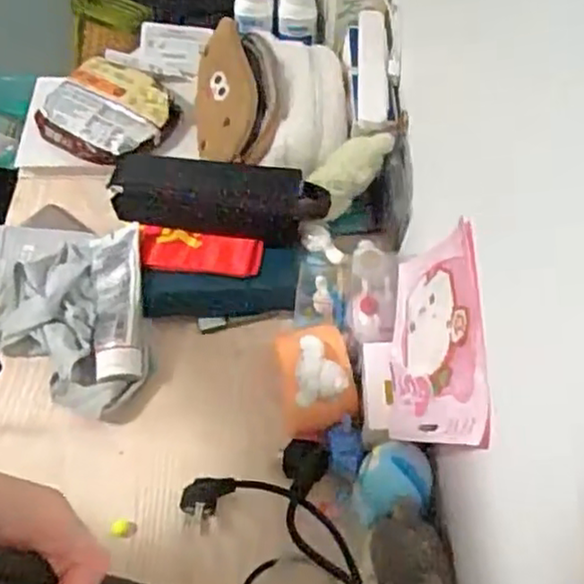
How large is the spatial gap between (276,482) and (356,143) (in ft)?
1.138

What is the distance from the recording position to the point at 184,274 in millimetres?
705

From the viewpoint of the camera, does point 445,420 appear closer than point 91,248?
Yes

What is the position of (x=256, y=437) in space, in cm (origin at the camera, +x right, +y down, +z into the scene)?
(-3.2, 13.3, 65.5)

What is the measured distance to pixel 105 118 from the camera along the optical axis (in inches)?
30.77

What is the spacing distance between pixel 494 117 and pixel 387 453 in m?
0.457

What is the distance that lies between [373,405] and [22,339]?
1.139ft

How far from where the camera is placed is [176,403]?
26.89 inches

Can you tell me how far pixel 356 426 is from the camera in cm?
62.8

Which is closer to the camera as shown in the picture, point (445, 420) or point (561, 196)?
point (445, 420)

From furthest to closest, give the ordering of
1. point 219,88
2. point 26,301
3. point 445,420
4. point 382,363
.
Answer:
point 219,88, point 26,301, point 382,363, point 445,420

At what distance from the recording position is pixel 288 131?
0.753 m

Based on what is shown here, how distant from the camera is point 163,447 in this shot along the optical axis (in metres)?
0.663

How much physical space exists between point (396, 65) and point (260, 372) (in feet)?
1.223

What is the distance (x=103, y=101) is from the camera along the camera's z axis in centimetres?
78.8

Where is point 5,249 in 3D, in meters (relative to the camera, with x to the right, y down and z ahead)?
(-0.311, -0.048, 0.755)

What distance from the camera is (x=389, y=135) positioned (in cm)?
71.0

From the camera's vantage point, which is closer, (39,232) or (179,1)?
(39,232)

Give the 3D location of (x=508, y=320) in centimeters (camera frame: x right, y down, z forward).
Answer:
(31.2, 4.0, 98.4)

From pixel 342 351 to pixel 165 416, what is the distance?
18.2 cm

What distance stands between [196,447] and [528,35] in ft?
1.818

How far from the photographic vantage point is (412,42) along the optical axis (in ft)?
2.606

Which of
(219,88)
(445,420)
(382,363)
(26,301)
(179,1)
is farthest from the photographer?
(179,1)
